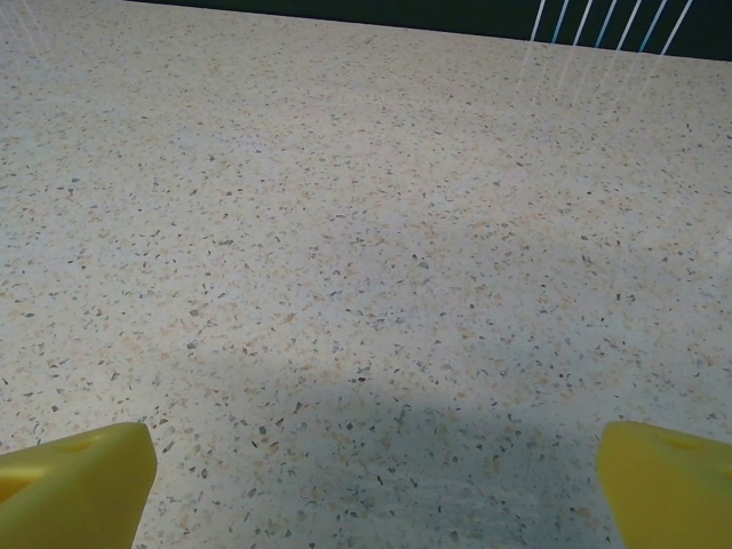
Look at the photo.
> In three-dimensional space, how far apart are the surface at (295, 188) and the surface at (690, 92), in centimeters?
about 31.6 centimeters
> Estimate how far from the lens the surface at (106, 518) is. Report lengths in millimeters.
about 80 millimeters
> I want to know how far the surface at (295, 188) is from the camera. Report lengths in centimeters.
about 25.9 centimeters
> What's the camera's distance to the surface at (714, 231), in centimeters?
about 24.5 centimeters
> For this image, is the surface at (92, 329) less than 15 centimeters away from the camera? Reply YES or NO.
NO
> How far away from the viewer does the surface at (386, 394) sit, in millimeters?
about 180 millimeters
